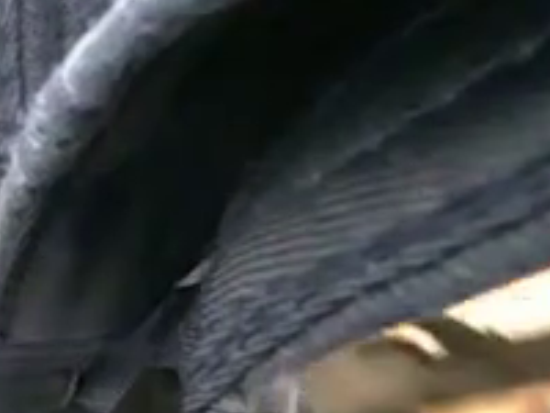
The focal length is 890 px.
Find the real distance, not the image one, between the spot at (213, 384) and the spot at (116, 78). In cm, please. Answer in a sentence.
In the real scene, the spot at (213, 384) and the spot at (116, 78) are separated by 2.7 centimeters, point to point.
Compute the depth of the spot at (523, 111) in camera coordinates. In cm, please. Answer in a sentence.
The depth of the spot at (523, 111) is 7.6 centimeters.
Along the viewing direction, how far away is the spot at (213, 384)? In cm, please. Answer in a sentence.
The spot at (213, 384) lies at roughly 7.8 centimeters from the camera.
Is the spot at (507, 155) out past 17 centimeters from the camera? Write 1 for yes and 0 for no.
0
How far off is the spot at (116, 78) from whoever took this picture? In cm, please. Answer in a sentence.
The range from the camera to the spot at (116, 78) is 7.3 centimeters.
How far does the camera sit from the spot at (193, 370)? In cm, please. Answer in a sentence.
The z-distance from the camera to the spot at (193, 370) is 8.0 centimeters.
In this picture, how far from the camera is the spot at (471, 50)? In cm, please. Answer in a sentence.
Seen from the camera, the spot at (471, 50) lies at a depth of 7.9 centimeters.
